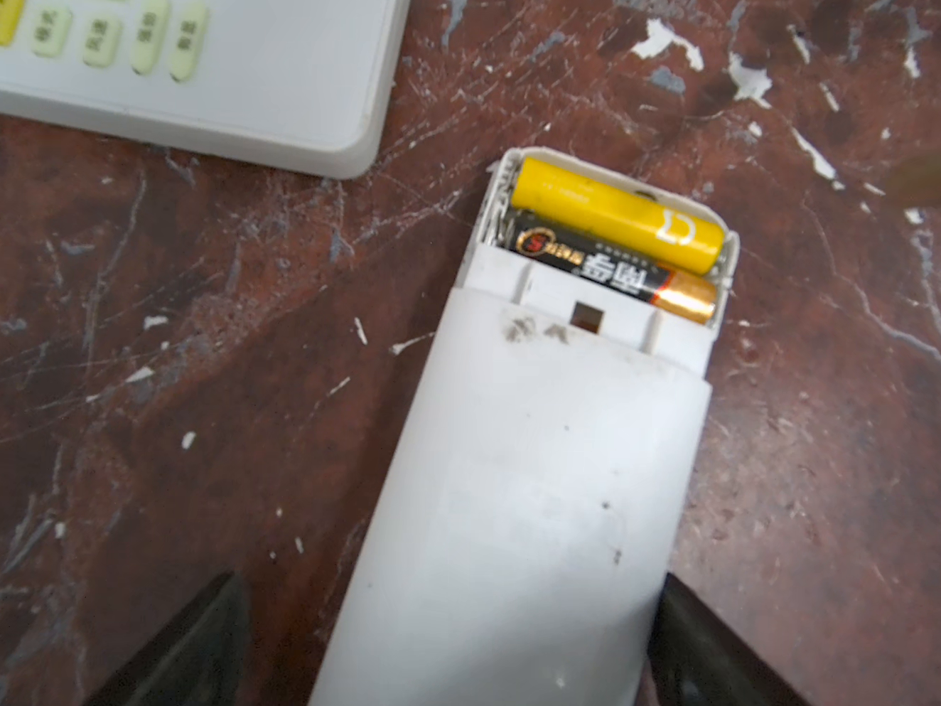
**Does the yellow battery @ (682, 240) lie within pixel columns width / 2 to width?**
Yes.

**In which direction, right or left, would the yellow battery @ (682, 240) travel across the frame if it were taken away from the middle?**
Right.

